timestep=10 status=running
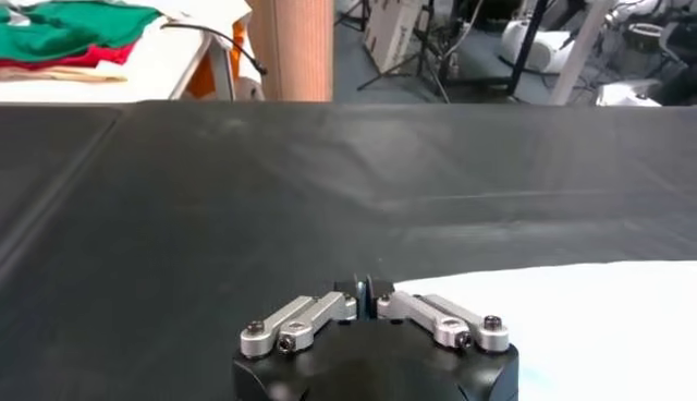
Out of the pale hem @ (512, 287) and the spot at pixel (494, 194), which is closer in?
pale hem @ (512, 287)

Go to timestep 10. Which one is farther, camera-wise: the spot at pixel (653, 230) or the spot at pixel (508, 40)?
spot at pixel (508, 40)

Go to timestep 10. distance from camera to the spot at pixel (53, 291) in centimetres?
21.3

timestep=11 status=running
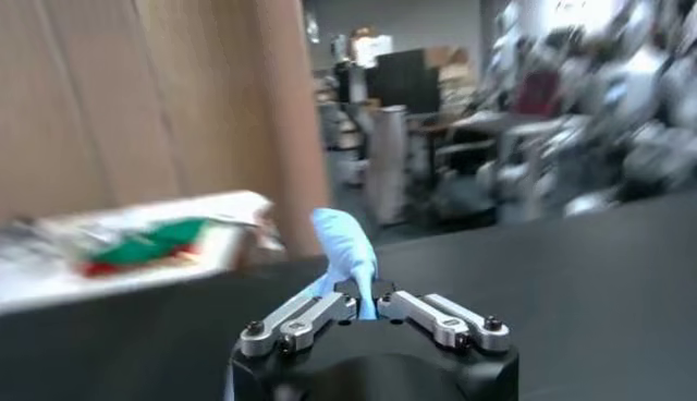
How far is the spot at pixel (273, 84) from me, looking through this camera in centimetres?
172.0

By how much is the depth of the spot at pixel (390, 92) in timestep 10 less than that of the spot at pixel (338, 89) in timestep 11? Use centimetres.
95.1

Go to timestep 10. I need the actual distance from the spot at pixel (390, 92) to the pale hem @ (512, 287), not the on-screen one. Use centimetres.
212.4

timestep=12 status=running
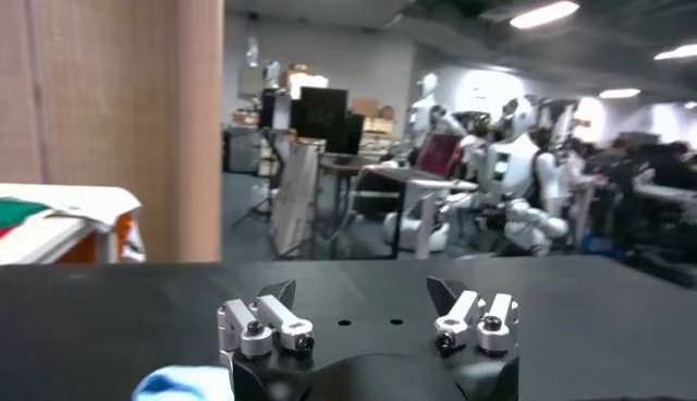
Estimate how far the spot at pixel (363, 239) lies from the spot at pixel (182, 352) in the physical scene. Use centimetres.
304.8

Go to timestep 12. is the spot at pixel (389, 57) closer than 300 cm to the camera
No.

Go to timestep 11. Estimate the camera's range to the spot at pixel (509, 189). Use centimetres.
293.4

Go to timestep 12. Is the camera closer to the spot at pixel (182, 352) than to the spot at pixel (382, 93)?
Yes.

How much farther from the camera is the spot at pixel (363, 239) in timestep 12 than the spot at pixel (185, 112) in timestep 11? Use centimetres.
177.6

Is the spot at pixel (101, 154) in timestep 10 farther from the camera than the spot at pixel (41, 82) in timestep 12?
No.

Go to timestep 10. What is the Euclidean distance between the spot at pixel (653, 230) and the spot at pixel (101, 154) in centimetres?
46.6

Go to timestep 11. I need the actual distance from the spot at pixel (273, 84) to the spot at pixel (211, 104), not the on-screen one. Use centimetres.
30.6

